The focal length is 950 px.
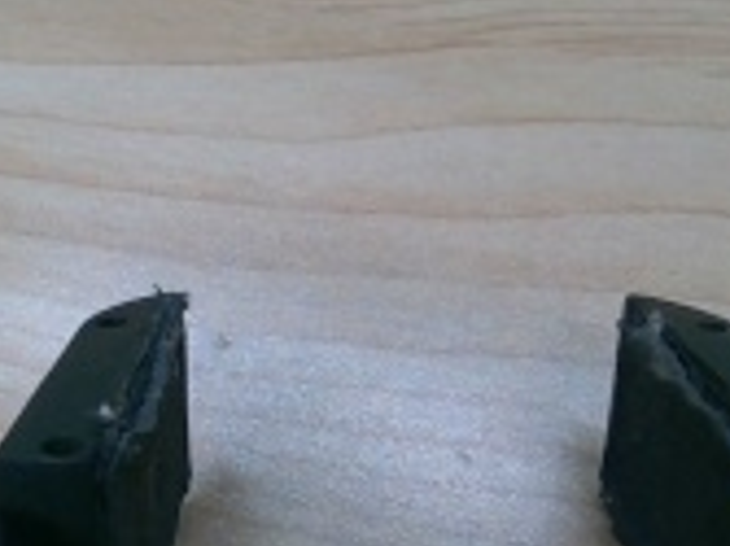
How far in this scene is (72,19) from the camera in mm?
155

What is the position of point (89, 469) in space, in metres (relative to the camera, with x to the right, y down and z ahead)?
(-0.020, 0.014, 0.067)

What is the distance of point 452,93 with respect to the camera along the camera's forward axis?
14.4 centimetres

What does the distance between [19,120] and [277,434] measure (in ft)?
0.217

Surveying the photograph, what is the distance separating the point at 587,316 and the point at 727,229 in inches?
0.95

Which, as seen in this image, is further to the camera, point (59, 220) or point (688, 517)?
point (59, 220)

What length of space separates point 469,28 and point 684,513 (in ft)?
0.304

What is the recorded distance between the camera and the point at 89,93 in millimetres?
145

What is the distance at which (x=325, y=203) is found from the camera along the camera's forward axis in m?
0.133

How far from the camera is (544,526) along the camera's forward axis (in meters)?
0.107

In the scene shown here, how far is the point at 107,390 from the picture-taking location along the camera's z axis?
0.077 meters

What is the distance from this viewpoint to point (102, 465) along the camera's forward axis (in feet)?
0.226

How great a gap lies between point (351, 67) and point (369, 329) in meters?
0.046

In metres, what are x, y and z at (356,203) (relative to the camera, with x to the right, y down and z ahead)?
(-0.001, -0.009, 0.133)

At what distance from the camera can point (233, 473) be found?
0.363 feet

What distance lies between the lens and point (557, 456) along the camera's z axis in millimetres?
111

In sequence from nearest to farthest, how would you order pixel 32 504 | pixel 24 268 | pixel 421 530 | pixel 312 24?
pixel 32 504, pixel 421 530, pixel 24 268, pixel 312 24

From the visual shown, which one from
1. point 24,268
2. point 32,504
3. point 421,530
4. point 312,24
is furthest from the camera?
point 312,24

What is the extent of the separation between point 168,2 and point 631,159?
0.078 meters

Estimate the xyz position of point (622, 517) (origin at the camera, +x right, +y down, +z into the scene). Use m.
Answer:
(0.028, 0.027, 0.105)

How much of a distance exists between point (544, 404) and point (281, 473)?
0.033 m

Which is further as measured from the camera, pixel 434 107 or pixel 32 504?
pixel 434 107
